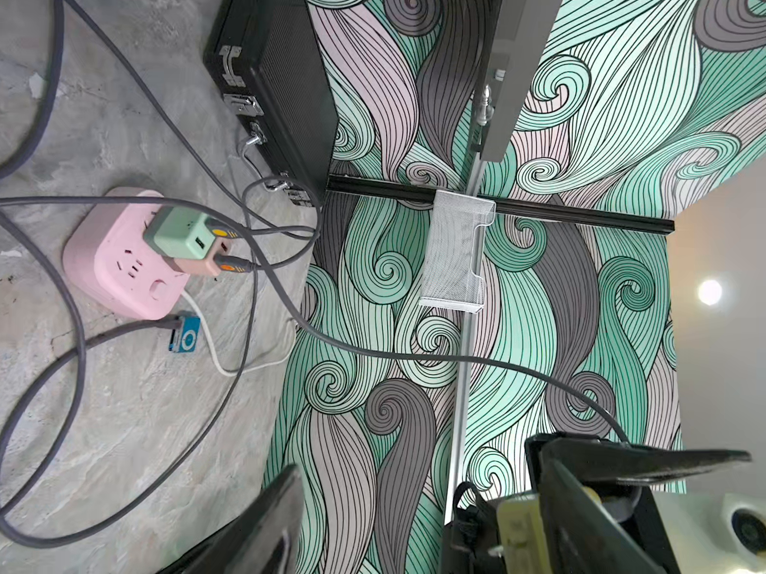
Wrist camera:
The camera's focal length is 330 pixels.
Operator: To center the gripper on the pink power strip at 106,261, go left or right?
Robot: Left, that's it.
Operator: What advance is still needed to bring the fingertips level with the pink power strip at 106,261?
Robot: 18.2 centimeters in the pointing direction.
